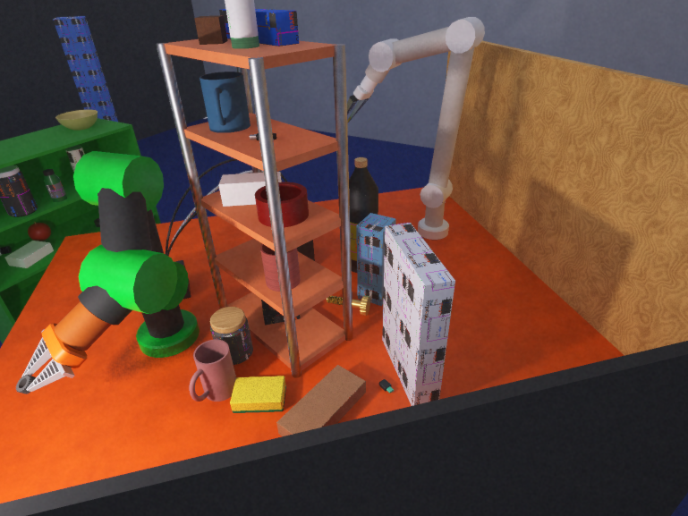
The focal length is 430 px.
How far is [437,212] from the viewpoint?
1.296m

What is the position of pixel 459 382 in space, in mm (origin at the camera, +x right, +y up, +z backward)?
(231, -249, -867)

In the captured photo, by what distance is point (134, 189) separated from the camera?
0.759 m

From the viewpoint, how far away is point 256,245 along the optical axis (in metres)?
1.022

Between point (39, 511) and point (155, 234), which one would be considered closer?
point (39, 511)

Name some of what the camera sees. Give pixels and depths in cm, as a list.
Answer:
- box (371, 257): 100.9 cm
- gear (24, 384): 68.7 cm

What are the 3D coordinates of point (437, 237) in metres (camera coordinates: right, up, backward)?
(0.284, 0.063, -1.321)

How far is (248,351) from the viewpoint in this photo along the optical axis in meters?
0.924

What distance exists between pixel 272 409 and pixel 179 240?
76.7cm

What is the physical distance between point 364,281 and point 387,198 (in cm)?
60.3

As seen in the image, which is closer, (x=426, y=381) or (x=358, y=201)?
(x=426, y=381)

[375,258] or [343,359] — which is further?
[375,258]

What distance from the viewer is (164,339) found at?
946 millimetres

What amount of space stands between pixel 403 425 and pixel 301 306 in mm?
378

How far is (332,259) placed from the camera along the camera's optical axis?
1.256m

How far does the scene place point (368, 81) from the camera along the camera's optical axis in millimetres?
1205

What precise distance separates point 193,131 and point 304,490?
24.86 inches

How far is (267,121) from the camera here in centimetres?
60.6
